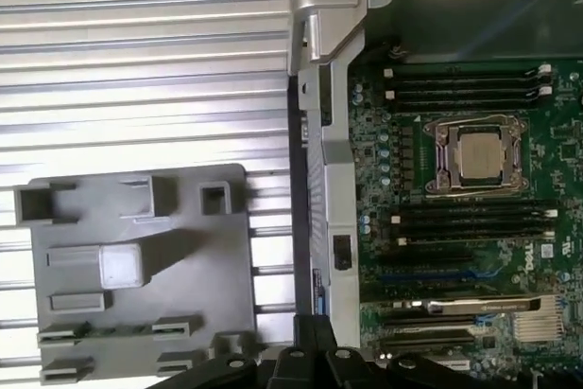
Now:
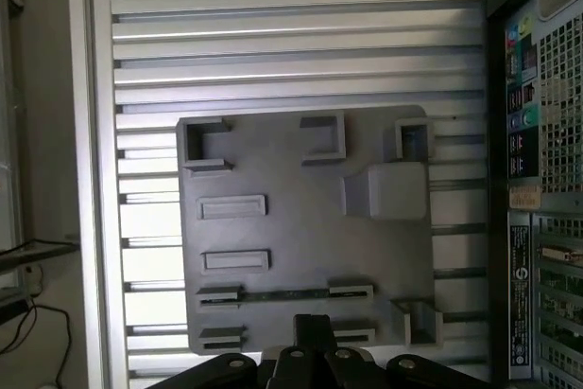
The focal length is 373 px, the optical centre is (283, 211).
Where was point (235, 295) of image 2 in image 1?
[72, 333]
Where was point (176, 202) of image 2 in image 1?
[31, 250]
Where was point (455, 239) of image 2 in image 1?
[274, 279]
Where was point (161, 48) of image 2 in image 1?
[16, 116]
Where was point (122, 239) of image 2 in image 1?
out of view
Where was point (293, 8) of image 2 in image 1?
[129, 79]
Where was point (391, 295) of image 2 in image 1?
[217, 329]
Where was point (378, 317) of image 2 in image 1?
[204, 348]
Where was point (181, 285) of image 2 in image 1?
[36, 322]
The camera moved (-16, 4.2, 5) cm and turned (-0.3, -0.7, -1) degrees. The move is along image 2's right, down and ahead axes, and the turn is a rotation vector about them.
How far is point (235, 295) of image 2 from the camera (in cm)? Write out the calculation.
Same point in image 1: (72, 333)
Lens distortion: small
With the camera's turn undone = (72, 333) rotated by (0.3, 0.7, 1) degrees = (76, 326)
Parallax in x = 76 - 235 = -159 px
Pixels from centre = 76 - 283 = -207 px
Depth = (focal length × move right - pixels from centre × move ahead) / parallax = (373 × (-16) - (-207) × 5) / (-159) = (-5968 - (-1035)) / (-159) = -4933 / (-159) = 31.0 cm
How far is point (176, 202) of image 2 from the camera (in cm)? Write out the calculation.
Same point in image 1: (31, 250)
Lens distortion: small
With the camera's turn undone = (31, 250) rotated by (0.3, 0.7, 1) degrees = (37, 243)
Parallax in x = 37 - 176 = -139 px
Pixels from centre = 37 - 283 = -246 px
Depth = (focal length × move right - pixels from centre × move ahead) / parallax = (373 × (-16) - (-246) × 5) / (-139) = (-5968 - (-1230)) / (-139) = -4738 / (-139) = 34.1 cm
